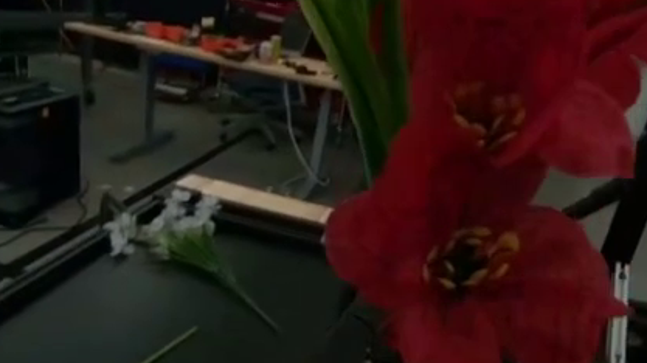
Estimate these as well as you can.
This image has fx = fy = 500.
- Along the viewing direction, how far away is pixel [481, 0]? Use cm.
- 7.2 centimeters
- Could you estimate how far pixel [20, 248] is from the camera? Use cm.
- 224.2 centimeters
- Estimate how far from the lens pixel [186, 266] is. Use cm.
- 73.1 centimeters
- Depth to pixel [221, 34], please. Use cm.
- 330.5 centimeters
